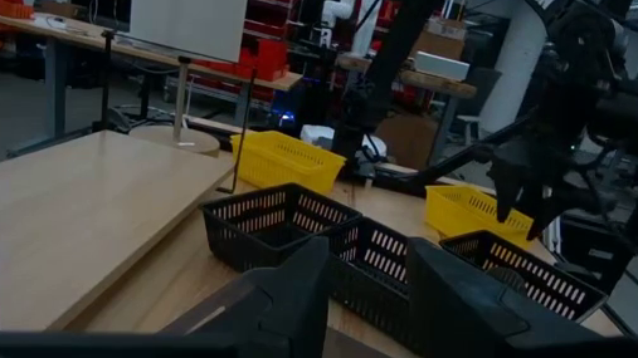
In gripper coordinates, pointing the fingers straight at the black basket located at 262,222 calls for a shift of 10.5 cm left and 15.9 cm down.
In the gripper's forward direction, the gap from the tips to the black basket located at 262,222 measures 36.9 cm.
